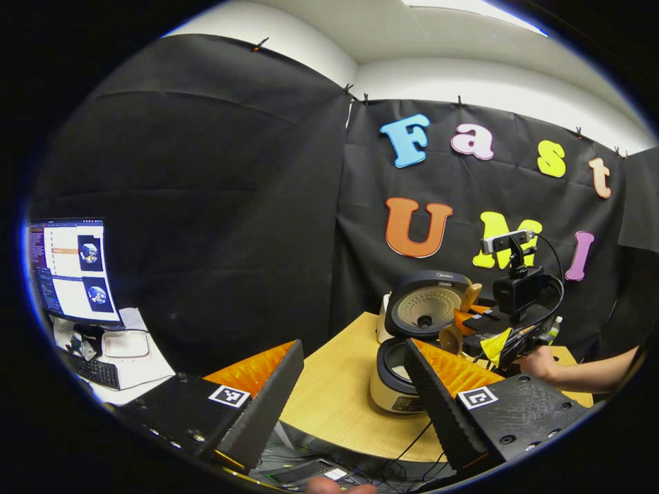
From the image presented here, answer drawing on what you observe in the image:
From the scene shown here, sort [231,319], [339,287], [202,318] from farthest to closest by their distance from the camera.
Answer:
[339,287], [231,319], [202,318]

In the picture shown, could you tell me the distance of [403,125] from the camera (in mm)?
925

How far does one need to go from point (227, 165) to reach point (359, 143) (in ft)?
2.289

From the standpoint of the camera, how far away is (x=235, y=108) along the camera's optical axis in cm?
57.0

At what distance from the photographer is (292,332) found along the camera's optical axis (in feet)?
3.206

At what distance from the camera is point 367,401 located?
40.4cm

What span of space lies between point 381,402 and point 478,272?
76.9cm

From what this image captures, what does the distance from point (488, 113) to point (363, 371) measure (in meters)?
1.396

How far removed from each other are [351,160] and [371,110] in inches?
15.69

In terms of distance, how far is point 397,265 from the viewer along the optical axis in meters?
0.981

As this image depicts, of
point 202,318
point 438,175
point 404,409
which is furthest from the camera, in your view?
point 438,175

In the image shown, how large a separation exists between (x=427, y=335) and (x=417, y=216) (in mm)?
639

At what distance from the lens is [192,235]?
2.031ft

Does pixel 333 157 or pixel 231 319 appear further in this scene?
pixel 333 157

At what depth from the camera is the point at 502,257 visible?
763 mm

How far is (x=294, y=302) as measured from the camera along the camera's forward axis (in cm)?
96.1

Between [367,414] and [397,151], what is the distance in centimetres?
117.9

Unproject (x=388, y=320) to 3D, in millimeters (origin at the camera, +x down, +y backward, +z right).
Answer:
(210, -503, 144)

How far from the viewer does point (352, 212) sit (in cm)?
105.3

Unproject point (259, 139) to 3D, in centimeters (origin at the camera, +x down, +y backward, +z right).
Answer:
(-44.5, -69.2, -27.5)

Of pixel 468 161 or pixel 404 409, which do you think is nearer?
pixel 404 409

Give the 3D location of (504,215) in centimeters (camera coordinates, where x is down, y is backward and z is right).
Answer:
(-17.3, -75.6, 78.8)
